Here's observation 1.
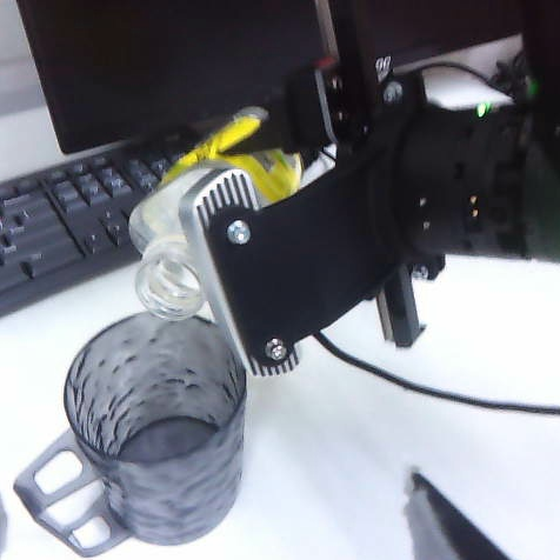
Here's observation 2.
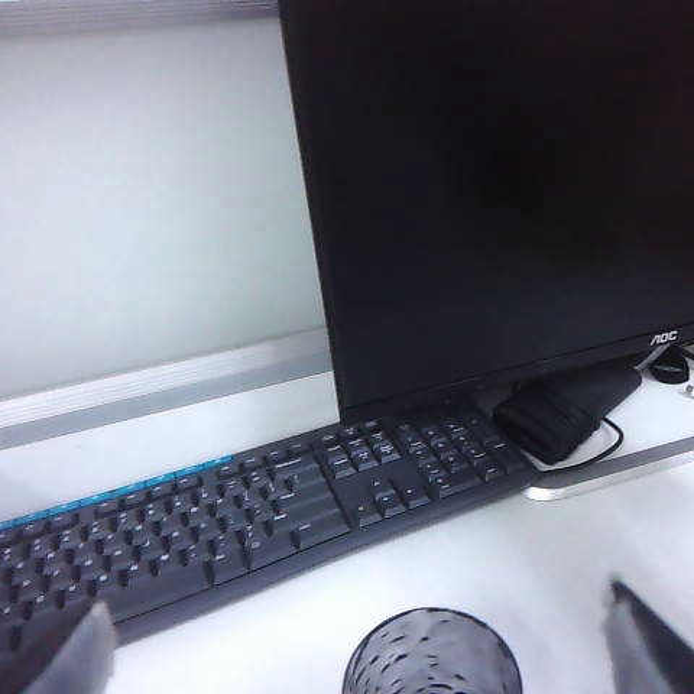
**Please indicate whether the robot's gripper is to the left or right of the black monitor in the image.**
left

